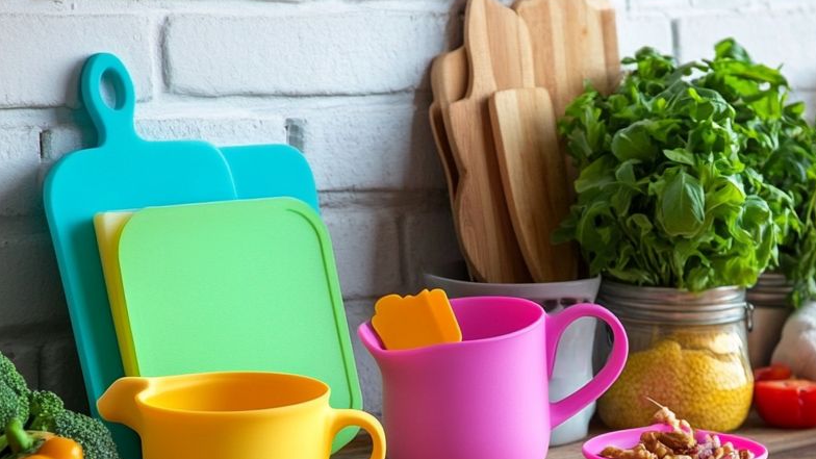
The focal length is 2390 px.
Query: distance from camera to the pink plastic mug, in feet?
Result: About 5 feet from the camera.
